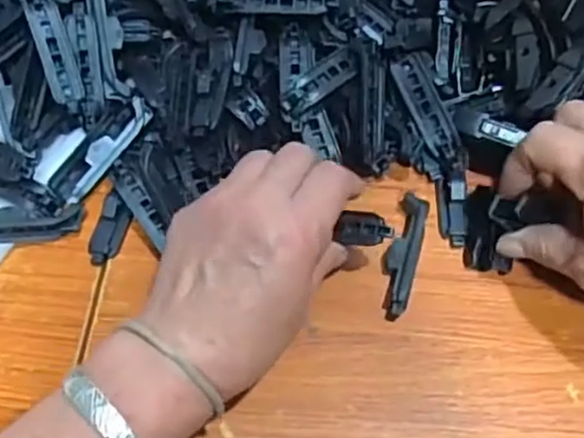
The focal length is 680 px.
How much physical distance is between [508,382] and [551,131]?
0.132 meters

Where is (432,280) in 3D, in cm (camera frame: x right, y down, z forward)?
(8.0, 3.5, 38.9)

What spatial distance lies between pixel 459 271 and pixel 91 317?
0.688 feet

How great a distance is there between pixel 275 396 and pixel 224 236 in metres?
0.103

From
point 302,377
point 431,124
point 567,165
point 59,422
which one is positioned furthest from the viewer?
point 431,124

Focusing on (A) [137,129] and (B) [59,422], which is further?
(A) [137,129]

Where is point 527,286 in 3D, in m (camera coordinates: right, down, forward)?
(0.133, 0.038, 0.387)

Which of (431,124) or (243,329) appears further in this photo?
(431,124)

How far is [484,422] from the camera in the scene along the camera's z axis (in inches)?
13.77

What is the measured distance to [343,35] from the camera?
0.419 metres

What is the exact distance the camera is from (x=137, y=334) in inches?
11.73

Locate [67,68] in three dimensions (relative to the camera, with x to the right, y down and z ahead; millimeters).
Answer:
(-133, -89, 405)

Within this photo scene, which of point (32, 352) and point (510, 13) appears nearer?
point (32, 352)

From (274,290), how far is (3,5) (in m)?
0.274

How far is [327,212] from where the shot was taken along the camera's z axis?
0.313m

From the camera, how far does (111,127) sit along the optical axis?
0.418 meters

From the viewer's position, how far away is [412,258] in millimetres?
383

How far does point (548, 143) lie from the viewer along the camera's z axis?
329 millimetres

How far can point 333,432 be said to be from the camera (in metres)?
0.347

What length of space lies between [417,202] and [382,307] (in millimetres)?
65

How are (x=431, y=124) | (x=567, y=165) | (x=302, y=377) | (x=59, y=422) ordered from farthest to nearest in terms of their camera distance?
(x=431, y=124), (x=302, y=377), (x=567, y=165), (x=59, y=422)

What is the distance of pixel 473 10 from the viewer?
438mm

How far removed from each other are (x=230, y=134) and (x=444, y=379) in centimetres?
18.8
